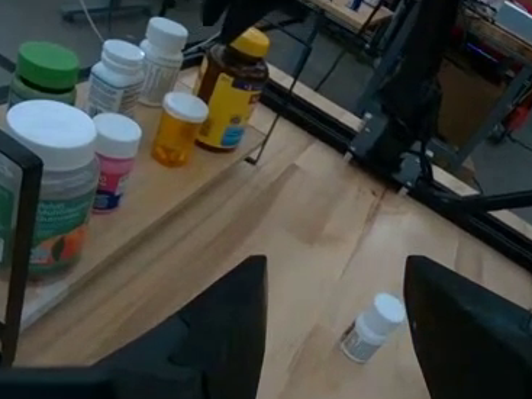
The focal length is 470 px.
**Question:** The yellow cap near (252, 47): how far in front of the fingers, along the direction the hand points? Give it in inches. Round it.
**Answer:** 16

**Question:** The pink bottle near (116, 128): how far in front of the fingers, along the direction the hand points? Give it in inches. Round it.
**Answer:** 11

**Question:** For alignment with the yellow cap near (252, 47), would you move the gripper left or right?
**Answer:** left

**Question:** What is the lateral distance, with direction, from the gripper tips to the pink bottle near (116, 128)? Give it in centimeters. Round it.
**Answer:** left: 15

